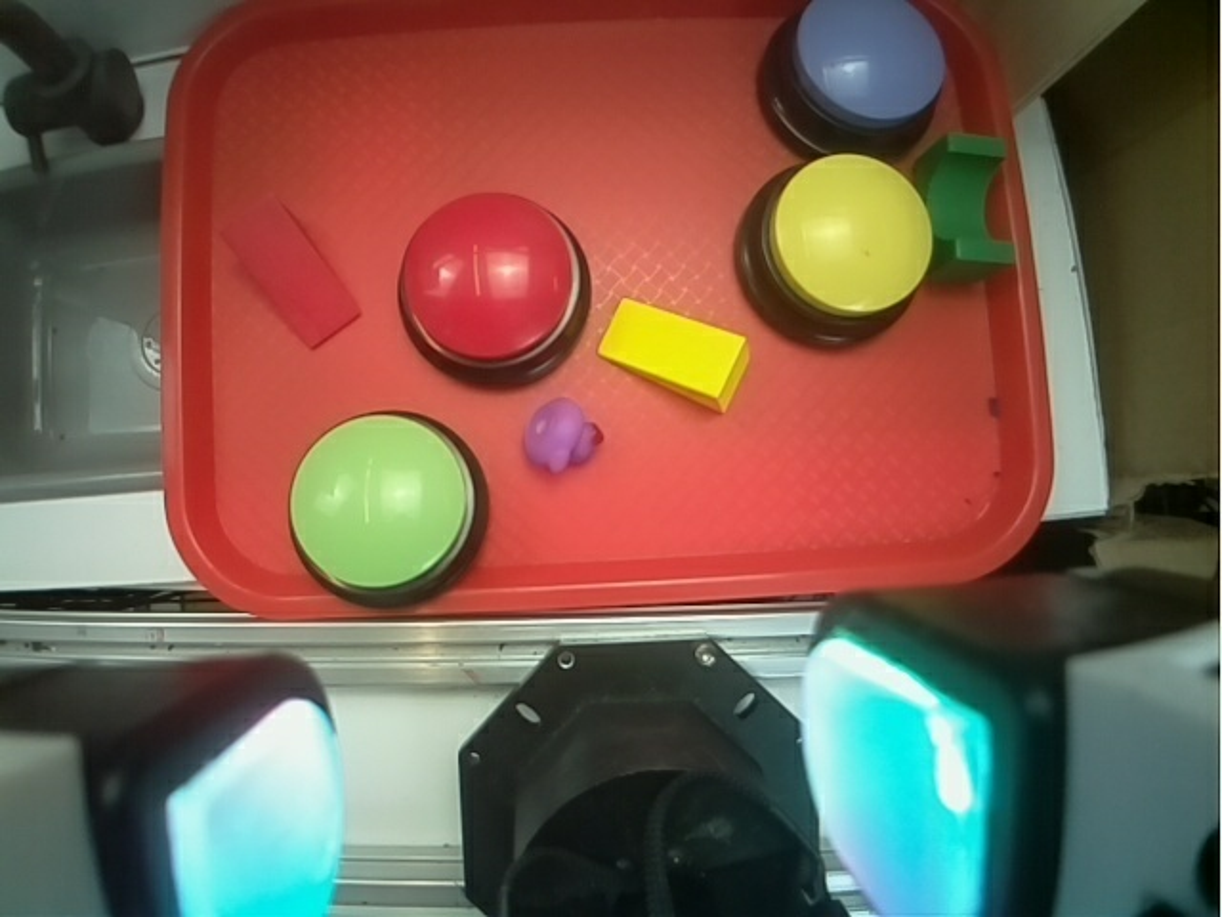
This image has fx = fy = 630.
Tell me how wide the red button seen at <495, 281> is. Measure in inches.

roughly 3.1 inches

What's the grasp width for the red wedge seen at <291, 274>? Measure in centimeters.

roughly 3.1 centimeters

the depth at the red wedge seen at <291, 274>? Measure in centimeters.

roughly 29.0 centimeters

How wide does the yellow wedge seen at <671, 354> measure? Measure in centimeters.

roughly 3.2 centimeters

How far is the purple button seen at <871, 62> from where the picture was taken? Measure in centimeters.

roughly 27.5 centimeters

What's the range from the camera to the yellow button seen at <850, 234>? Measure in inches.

roughly 10.3 inches

